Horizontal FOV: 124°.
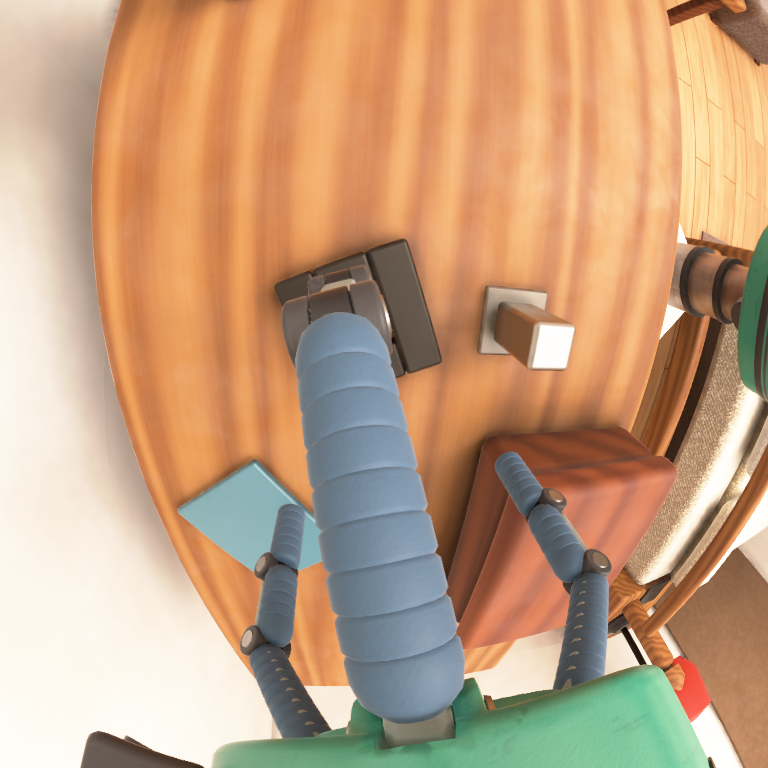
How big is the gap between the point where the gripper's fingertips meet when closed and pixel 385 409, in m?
0.13

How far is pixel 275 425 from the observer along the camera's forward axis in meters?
0.26

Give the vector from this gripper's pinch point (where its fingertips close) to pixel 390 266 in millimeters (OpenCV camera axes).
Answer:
(3, -96, 28)

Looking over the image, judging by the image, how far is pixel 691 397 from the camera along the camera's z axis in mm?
1384

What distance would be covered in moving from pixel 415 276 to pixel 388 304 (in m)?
0.02

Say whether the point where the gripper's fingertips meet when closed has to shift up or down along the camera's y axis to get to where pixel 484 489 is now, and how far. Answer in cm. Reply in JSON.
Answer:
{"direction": "down", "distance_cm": 5.7}

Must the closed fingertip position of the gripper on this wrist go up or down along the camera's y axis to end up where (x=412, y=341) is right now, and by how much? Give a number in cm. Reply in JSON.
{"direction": "up", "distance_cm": 5.3}

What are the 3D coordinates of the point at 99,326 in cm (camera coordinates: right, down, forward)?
(-48.5, -9.8, 46.7)

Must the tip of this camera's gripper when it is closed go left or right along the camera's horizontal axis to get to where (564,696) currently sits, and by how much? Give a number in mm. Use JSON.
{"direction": "right", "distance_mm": 22}

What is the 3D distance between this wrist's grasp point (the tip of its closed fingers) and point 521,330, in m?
0.10

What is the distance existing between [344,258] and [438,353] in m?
0.09

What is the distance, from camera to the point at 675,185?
0.20 metres

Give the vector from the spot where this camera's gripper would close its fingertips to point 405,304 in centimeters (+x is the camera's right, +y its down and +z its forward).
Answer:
(1.3, -7.5, 3.9)

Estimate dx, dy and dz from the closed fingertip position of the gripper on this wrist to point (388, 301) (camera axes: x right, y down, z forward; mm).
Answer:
(2, -76, 37)

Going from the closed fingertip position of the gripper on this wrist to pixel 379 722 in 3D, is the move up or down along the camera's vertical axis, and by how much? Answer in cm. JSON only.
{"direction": "down", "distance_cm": 1.8}

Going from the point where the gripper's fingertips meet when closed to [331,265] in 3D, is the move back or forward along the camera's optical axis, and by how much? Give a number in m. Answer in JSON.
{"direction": "forward", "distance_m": 0.025}

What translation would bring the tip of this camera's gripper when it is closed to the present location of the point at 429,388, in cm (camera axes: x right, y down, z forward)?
(3.3, -2.3, 8.4)

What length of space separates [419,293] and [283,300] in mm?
82

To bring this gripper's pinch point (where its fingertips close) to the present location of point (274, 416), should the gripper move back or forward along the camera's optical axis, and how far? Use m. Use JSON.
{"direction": "forward", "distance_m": 0.081}

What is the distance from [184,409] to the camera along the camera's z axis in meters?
0.24
